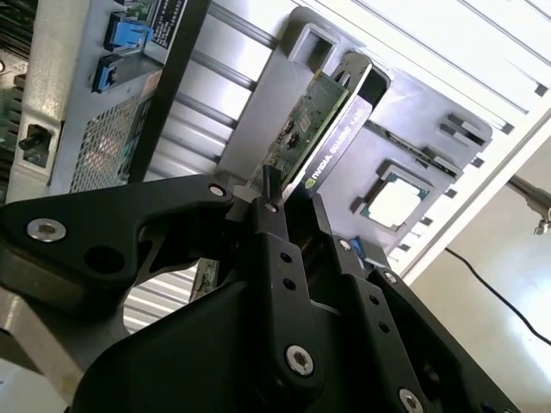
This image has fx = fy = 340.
Euclidean the point at (523, 342)–the card at (313, 128) - 221.9cm.
the point at (361, 305) camera depth - 8.6cm.
distance between the point at (440, 324) and the point at (381, 179) - 25.3cm.
the card at (313, 128) depth estimate - 13.5cm.
camera depth of the point at (529, 298) - 162.0cm.
lens-to-point at (456, 305) distance - 162.1cm.
depth reading for the point at (120, 392) - 5.0cm.
